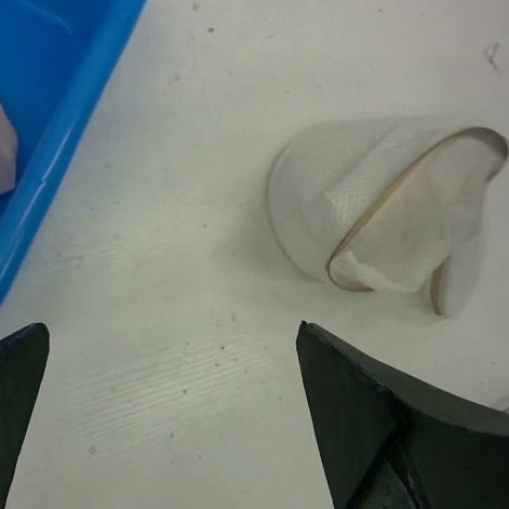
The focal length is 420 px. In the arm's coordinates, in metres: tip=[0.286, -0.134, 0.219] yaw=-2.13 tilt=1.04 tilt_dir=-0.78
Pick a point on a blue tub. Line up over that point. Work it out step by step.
Blue tub: pixel (51, 44)
Going straight down, the gripper lands at: (97, 320)
Offset right in the image ≈ -0.048 m
Offset up in the image ≈ 0.231 m
Image right, in the arm's axes = (cos(yaw), sin(yaw)) = (cos(-2.13), sin(-2.13)) = (-0.531, -0.848)
Image up, in the arm's axes = (-sin(yaw), cos(yaw)) = (0.848, -0.531)
Move = offset right × image right + offset up × image up = -0.048 × (-0.531, -0.848) + 0.231 × (0.848, -0.531) = (0.221, -0.082) m
Goal = tip + move = (0.286, -0.134) + (0.221, -0.082) = (0.507, -0.216) m
Distance to move = √(0.221² + (-0.082)²) = 0.236 m
Lined up before the move (within 0.02 m)? 0.236 ≥ 0.02, so no
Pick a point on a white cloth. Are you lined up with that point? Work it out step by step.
White cloth: pixel (375, 200)
Going straight down, the gripper lands at: (97, 320)
Offset right in the image ≈ 0.175 m
Offset up in the image ≈ 0.085 m
Image right, in the arm's axes = (cos(yaw), sin(yaw)) = (cos(-2.13), sin(-2.13)) = (-0.531, -0.848)
Image up, in the arm's axes = (-sin(yaw), cos(yaw)) = (0.848, -0.531)
Move = offset right × image right + offset up × image up = 0.175 × (-0.531, -0.848) + 0.085 × (0.848, -0.531) = (-0.021, -0.194) m
Goal = tip + move = (0.286, -0.134) + (-0.021, -0.194) = (0.265, -0.328) m
Distance to move = √((-0.021)² + (-0.194)²) = 0.195 m
Lined up (within 0.02 m)? 0.195 ≥ 0.02, so no
